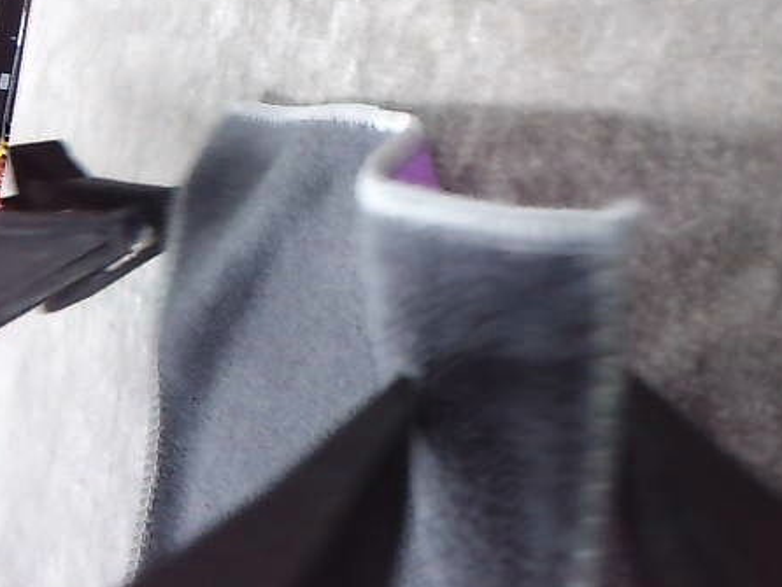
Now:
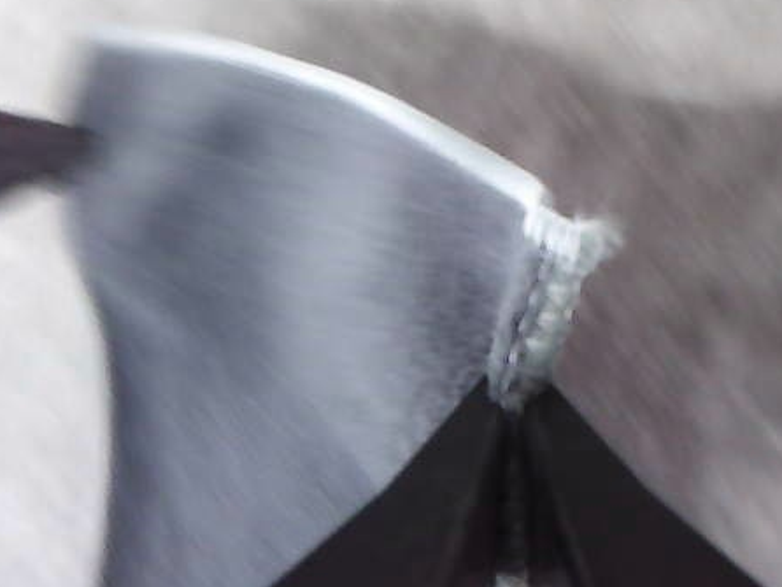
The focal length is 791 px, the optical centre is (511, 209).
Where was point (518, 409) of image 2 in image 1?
on the gripper
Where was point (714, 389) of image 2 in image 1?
hidden
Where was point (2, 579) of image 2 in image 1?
out of view
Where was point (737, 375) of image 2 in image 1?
hidden
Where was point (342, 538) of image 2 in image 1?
on the gripper
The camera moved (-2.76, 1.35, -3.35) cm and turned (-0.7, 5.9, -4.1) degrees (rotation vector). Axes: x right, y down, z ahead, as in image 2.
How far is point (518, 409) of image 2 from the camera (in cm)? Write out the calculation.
Same point in image 1: it moves with the camera, so can't triangulate
Depth ≈ 11.1 cm
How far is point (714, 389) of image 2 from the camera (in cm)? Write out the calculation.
Same point in image 1: hidden, so can't triangulate
Depth ≈ 15.8 cm
